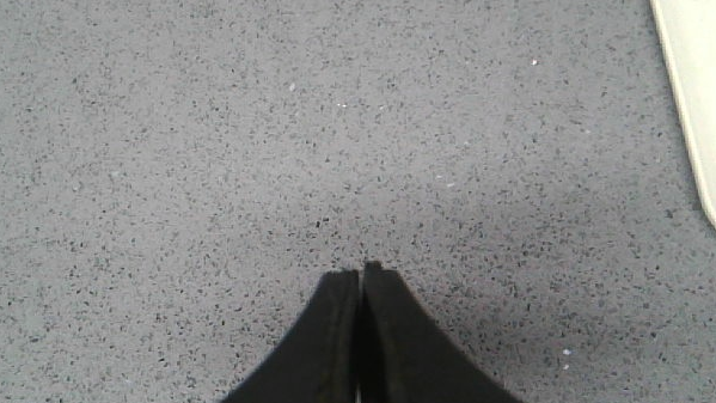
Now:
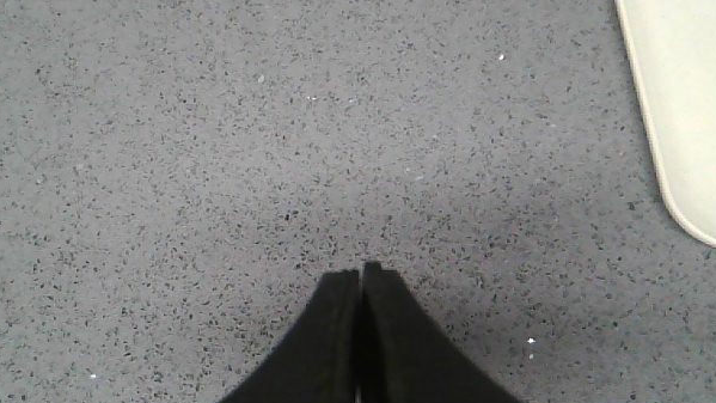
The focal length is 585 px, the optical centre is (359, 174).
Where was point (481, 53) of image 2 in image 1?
[513, 58]
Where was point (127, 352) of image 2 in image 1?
[161, 357]
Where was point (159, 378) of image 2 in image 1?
[192, 384]
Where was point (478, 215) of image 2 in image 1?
[511, 223]
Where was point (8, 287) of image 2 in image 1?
[46, 293]
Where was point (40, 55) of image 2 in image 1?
[76, 65]
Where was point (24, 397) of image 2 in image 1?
[61, 401]
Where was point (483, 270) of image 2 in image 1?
[516, 279]
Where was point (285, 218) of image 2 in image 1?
[315, 225]
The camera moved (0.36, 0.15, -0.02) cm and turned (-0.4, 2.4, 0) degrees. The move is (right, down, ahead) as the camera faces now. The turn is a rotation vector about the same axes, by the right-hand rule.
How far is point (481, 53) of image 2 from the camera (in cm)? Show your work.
In image 1: (513, 58)
Lens distortion: small
Without the rotation = (513, 58) rotated by (0.4, -2.4, 0) degrees = (487, 55)
Parallax in x = 487 - 481 = 6 px, too small to triangulate
Estimated depth ≈ 34.5 cm
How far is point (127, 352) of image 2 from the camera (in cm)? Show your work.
In image 1: (161, 357)
Lens distortion: small
Without the rotation = (161, 357) rotated by (0.4, -2.4, 0) degrees = (134, 355)
Parallax in x = 134 - 127 = 7 px, too small to triangulate
Estimated depth ≈ 31.6 cm
